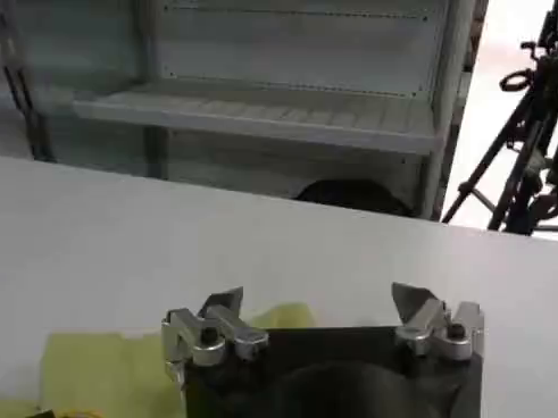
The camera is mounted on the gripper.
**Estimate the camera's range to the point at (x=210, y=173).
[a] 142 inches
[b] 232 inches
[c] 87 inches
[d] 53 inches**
d

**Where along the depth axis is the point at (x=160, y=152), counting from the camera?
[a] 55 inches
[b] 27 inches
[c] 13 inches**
a

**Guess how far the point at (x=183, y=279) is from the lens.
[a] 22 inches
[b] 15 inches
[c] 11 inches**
c

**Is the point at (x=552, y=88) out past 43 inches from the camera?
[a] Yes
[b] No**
b

